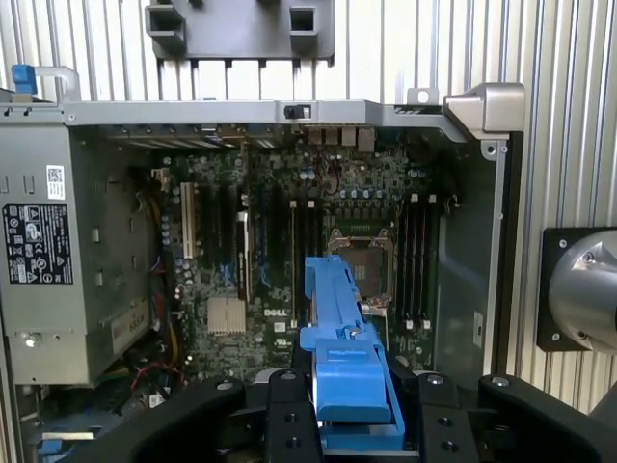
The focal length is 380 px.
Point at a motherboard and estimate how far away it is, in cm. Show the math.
Pixel: (217, 227)
Edge pixels: (162, 253), (436, 253)
Apparent span = 436 − 162 = 274 px
Real span ≈ 32.2 cm
Depth = focal length × real span / apparent span = 380 × 32.2 / 274 = 44.7 cm
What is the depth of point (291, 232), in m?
0.444
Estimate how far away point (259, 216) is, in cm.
44.2
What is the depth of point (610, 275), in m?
0.411
